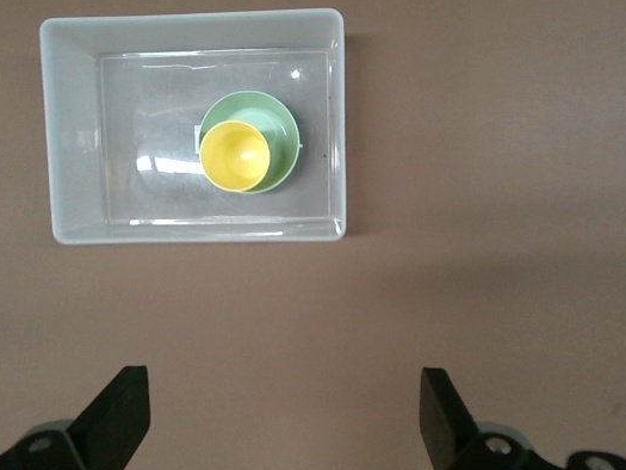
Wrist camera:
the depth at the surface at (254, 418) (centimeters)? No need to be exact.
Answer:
62 cm
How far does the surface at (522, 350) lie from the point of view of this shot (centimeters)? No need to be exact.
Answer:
60 cm
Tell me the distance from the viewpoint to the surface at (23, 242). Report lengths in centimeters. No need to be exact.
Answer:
60 cm
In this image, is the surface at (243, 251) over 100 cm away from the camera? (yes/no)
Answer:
no
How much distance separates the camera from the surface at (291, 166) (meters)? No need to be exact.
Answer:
0.54 m
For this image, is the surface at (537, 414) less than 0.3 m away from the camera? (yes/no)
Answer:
no
